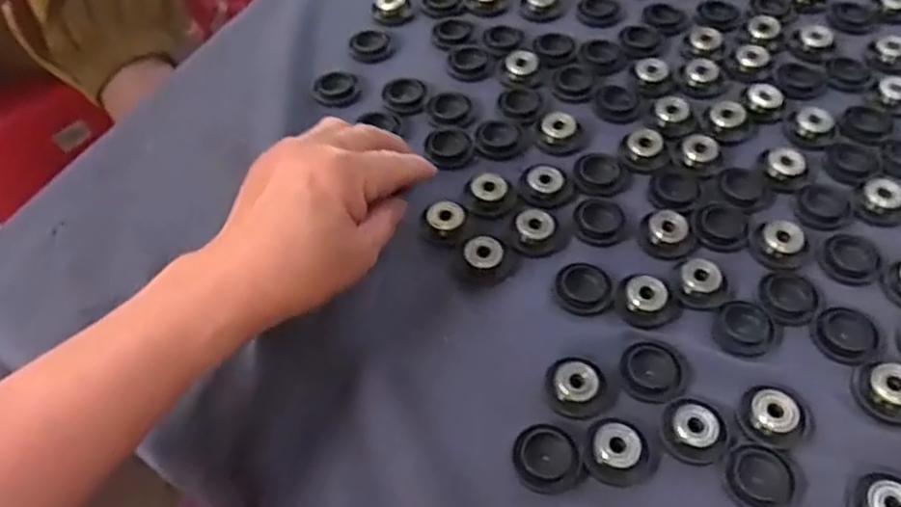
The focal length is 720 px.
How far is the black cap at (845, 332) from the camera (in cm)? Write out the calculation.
Endpoints: (812, 336), (879, 336)
True size ≈ 3.6 cm
Size in the image = 879 − 812 = 67 px
Depth = focal length × true size ÷ size in the image = 720 × 3.6 ÷ 67 = 38.7 cm
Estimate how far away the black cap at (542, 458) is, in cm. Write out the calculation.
Endpoints: (546, 424), (546, 493)
True size ≈ 3.4 cm
Size in the image = 493 − 424 = 69 px
Depth = focal length × true size ÷ size in the image = 720 × 3.4 ÷ 69 = 35.5 cm
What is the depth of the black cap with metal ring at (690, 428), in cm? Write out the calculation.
Endpoints: (694, 399), (694, 464)
True size ≈ 3.2 cm
Size in the image = 464 − 399 = 65 px
Depth = focal length × true size ÷ size in the image = 720 × 3.2 ÷ 65 = 35.4 cm
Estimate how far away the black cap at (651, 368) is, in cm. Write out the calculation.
Endpoints: (620, 371), (684, 371)
True size ≈ 3.3 cm
Size in the image = 684 − 620 = 64 px
Depth = focal length × true size ÷ size in the image = 720 × 3.3 ÷ 64 = 37.1 cm
